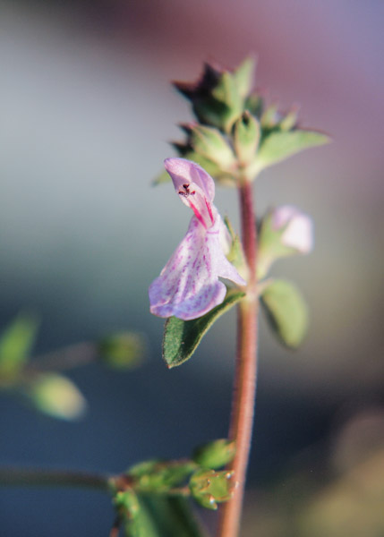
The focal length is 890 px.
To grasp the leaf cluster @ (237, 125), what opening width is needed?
About 1.4 centimeters.

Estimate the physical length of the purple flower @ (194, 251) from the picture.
That's around 1.2 centimeters.

